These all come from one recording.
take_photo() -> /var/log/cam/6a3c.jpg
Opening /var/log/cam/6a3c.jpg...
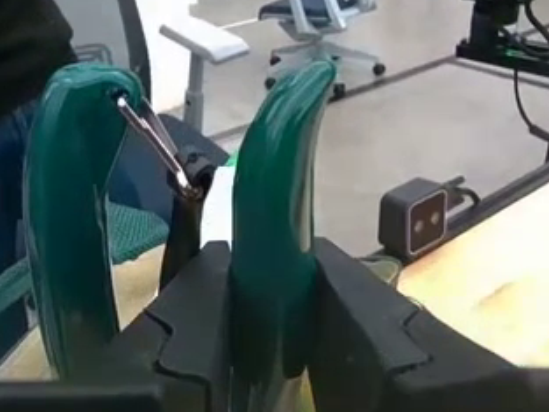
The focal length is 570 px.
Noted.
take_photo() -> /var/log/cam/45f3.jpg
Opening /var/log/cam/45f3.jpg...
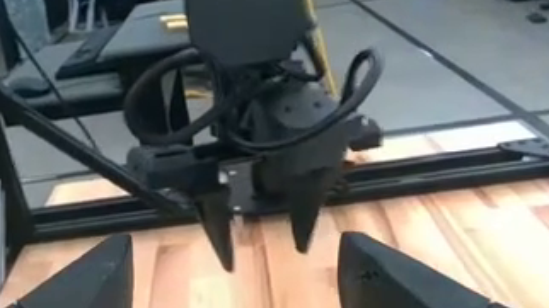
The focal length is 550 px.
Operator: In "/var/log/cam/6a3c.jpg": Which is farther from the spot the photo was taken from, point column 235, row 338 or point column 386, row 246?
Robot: point column 386, row 246
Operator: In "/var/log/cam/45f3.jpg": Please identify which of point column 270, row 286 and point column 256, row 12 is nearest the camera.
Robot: point column 256, row 12
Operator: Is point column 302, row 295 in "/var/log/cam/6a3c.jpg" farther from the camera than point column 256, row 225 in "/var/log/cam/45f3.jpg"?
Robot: No.
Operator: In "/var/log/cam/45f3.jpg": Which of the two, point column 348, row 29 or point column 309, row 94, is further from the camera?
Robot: point column 348, row 29
